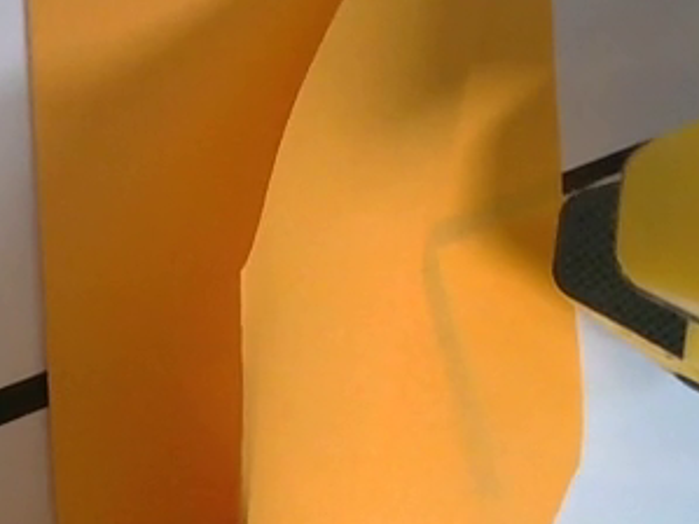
The point at (697, 270) and the point at (634, 57): which one is nearer to the camera? Answer: point at (697, 270)
I'd like the distance from the camera to the paper located at (421, 253). Measure in centimeters. No need to be exact. Number only. Answer: 14
So how far away from us is the point at (237, 300) in this picture in centimeters? No need to be exact. Number only. Answer: 12
What is the distance between the point at (188, 258) and the paper located at (421, 253), measured point to point in centimeters? No need to be exact. Number only. Answer: 4
Is the point at (363, 338) in excess of 20 cm from the lens? (Y/N) Answer: N
Along the viewing direction, how far away is the point at (188, 258) in centimeters? No need to be exact. Number only. Answer: 11
What's the 3D distance the point at (566, 108) to the point at (363, 338) in centimeters? No need to be exact. Number only. Answer: 6
What's the distance from my viewpoint to the point at (566, 108) in centimeters? No need to be exact. Number only. Answer: 17
